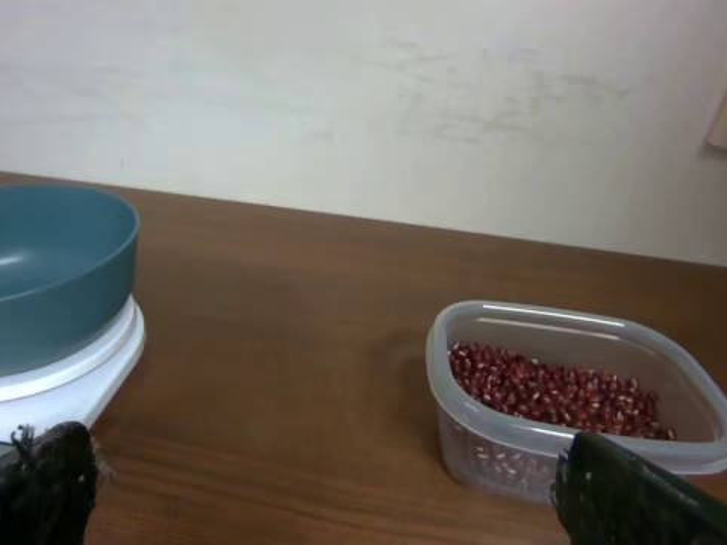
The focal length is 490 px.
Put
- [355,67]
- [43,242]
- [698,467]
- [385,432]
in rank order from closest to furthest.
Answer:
[698,467] → [385,432] → [43,242] → [355,67]

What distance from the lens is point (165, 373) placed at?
1.136 feet

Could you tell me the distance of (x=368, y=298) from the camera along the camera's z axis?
467mm

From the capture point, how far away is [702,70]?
52.1cm

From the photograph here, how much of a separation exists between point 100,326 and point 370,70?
39.7cm

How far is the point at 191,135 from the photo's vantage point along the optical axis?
59.5 centimetres

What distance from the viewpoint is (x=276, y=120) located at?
22.81 inches

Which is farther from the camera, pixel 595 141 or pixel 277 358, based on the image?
pixel 595 141

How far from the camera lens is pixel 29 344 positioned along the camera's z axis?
10.05 inches

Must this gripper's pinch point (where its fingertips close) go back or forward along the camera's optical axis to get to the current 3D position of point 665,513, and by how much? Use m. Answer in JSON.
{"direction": "back", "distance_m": 0.024}

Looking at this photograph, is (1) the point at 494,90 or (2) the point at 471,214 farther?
(2) the point at 471,214

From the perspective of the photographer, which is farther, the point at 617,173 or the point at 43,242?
the point at 617,173

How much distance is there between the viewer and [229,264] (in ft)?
1.617

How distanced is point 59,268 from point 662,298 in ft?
1.889

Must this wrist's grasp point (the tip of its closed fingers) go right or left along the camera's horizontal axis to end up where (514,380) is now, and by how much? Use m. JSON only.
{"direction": "right", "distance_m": 0.099}

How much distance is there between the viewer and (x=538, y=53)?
52.5 centimetres

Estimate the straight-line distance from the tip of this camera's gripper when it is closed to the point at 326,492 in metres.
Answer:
0.209

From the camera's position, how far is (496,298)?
495mm

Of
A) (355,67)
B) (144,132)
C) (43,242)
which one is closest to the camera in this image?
(43,242)

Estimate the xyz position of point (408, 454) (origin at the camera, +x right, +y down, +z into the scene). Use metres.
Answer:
(0.028, 0.116, 0.313)

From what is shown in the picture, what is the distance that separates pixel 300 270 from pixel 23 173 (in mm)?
442

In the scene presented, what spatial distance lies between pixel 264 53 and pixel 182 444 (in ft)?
1.413

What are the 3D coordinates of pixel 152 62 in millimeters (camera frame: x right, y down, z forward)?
(-247, -245, 558)

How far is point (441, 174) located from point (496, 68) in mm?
128

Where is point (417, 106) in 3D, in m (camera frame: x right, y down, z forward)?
(0.060, -0.188, 0.560)

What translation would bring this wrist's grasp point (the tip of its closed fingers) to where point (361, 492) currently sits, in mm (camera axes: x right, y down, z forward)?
(5, 93, 190)

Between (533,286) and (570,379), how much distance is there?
0.696 ft
